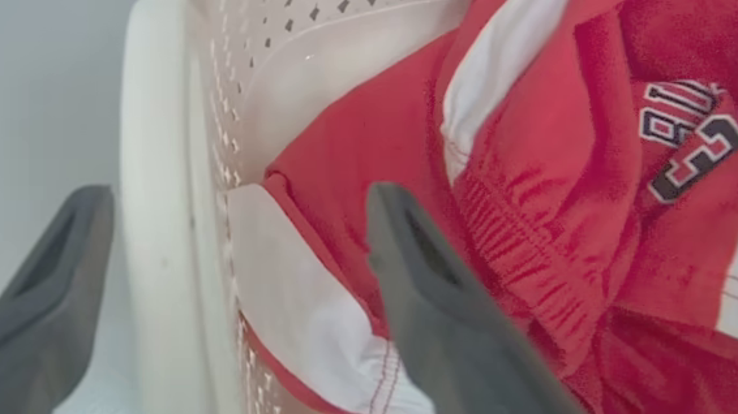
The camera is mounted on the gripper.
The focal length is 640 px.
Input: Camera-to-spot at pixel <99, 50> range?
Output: I'd say 239 millimeters.
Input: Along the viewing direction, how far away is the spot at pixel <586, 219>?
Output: The camera is 196 millimeters from the spot at pixel <586, 219>.
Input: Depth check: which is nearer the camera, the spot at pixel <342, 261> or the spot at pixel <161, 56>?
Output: Looks like the spot at pixel <161, 56>.
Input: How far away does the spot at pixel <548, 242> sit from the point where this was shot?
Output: The camera is 196 millimeters from the spot at pixel <548, 242>.
